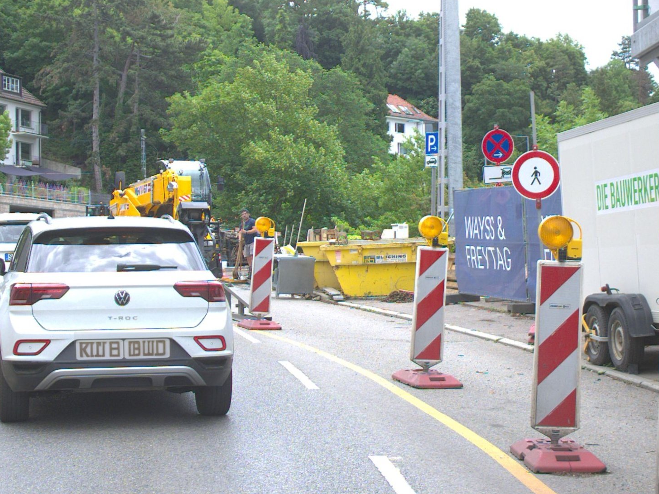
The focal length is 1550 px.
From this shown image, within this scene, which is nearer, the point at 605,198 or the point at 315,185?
the point at 605,198

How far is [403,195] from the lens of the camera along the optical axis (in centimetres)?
6196

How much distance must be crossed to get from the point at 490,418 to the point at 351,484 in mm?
3218

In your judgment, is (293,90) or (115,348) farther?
(293,90)

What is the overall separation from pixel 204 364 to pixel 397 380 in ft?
13.5

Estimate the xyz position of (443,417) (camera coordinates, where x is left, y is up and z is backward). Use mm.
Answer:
(-890, -1325, -12160)

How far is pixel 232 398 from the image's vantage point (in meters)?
11.3

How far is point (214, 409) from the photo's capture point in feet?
38.5

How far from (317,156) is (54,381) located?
6058cm

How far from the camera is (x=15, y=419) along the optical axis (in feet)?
36.6

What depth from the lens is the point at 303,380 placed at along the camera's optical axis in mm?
14720

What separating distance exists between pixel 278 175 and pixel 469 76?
126ft

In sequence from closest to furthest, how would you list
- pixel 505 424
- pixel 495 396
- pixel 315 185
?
pixel 505 424, pixel 495 396, pixel 315 185

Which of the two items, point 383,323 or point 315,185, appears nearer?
point 383,323

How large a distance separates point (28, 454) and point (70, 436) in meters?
0.96

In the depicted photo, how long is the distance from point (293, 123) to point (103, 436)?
63907mm

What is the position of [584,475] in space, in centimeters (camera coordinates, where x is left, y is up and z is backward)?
(-151, -135, -927)

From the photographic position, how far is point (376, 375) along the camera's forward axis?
15.2 metres

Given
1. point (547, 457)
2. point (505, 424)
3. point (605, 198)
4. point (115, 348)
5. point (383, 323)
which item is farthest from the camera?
point (383, 323)

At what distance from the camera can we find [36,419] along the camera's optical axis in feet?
36.5

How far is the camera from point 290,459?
10008 millimetres

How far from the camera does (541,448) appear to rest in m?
9.93

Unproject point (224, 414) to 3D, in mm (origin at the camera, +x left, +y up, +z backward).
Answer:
(772, -1221, -11364)
